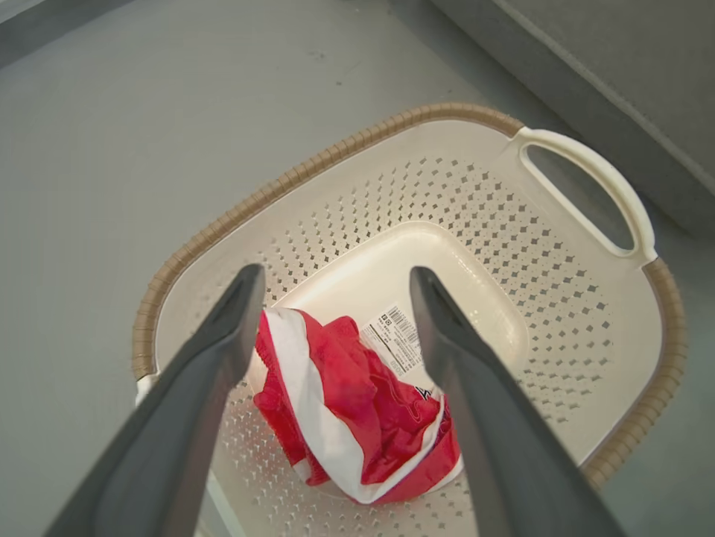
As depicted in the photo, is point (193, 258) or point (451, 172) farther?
point (451, 172)

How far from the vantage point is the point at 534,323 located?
0.34 meters

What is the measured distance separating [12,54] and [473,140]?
0.65m

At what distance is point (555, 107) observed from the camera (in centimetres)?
39.9

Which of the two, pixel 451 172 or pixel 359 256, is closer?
pixel 451 172

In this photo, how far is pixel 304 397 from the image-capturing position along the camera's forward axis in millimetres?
242

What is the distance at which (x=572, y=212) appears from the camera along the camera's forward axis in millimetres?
267

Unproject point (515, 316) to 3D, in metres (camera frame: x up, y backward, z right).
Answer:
(-0.046, -0.356, 0.150)

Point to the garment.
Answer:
[363, 403]

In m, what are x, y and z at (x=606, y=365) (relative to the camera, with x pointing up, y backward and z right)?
(-0.064, -0.243, 0.162)

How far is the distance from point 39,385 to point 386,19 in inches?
25.18

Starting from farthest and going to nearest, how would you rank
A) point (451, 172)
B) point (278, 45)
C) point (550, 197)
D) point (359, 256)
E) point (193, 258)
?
point (278, 45) → point (359, 256) → point (451, 172) → point (550, 197) → point (193, 258)

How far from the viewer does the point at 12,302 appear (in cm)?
36.6

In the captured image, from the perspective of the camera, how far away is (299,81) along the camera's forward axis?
0.49m

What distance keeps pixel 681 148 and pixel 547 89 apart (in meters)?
0.14

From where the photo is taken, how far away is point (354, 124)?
47.2cm

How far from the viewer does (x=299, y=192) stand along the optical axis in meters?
0.27

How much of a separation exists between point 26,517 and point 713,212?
68.6 centimetres
